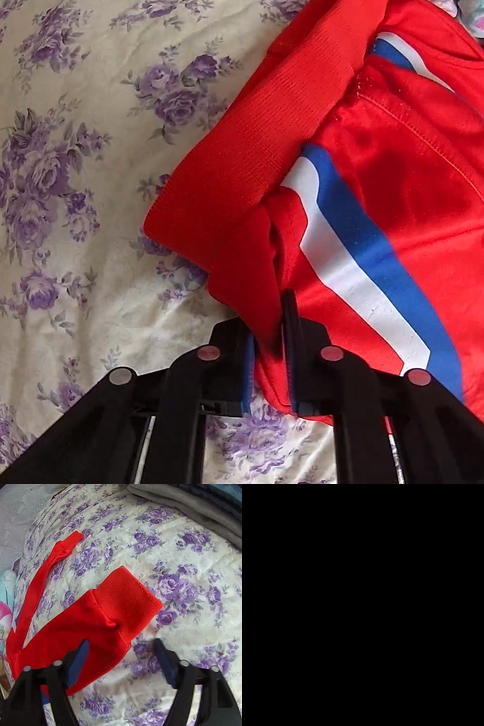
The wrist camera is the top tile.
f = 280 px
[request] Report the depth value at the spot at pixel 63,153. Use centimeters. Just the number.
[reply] 10.9
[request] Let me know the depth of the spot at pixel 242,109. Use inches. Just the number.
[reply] 4.5
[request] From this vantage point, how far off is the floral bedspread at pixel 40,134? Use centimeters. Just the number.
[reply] 10.6
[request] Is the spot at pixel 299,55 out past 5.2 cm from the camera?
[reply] yes
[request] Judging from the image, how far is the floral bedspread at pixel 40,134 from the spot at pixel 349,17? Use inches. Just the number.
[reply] 7.1
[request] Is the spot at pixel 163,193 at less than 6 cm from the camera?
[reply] no
